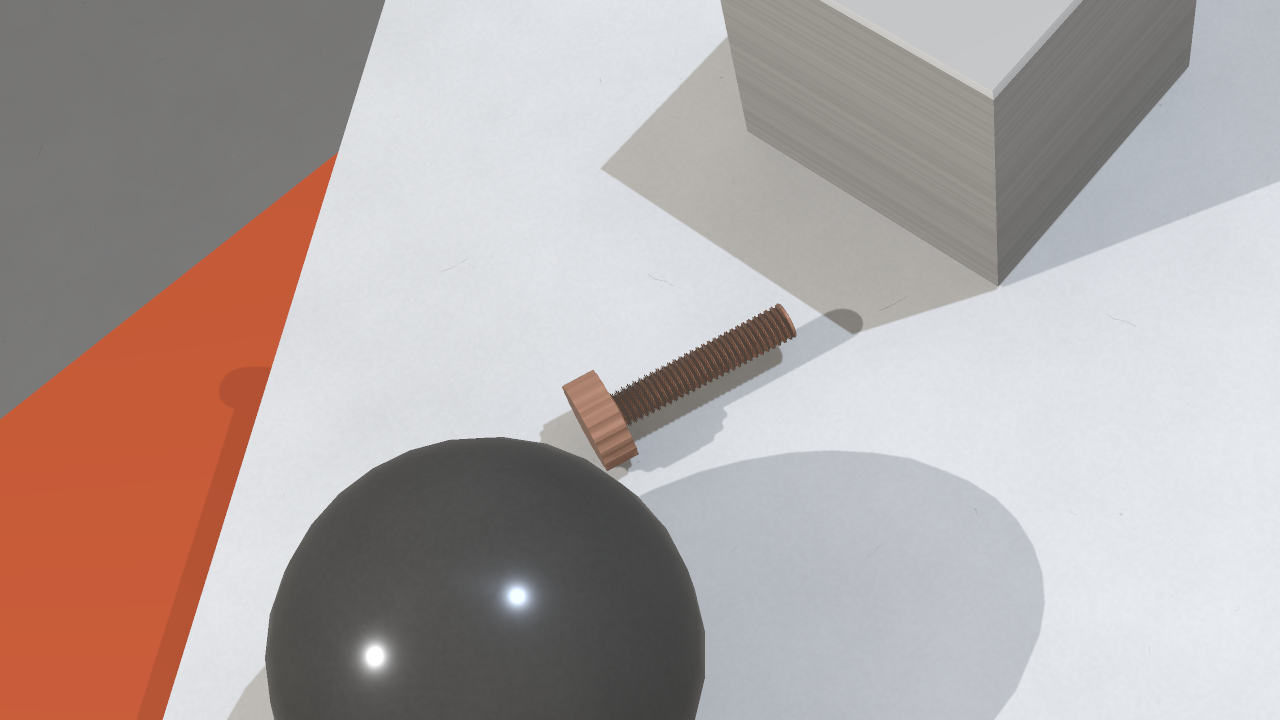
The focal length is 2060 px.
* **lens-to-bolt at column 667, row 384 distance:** 30.5 cm
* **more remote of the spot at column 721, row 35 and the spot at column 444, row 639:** the spot at column 721, row 35
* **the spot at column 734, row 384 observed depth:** 31.3 cm
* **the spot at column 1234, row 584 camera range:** 28.6 cm
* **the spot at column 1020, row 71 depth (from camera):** 27.3 cm
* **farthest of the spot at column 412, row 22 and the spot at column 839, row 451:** the spot at column 412, row 22
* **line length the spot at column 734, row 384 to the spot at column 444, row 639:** 8.7 cm
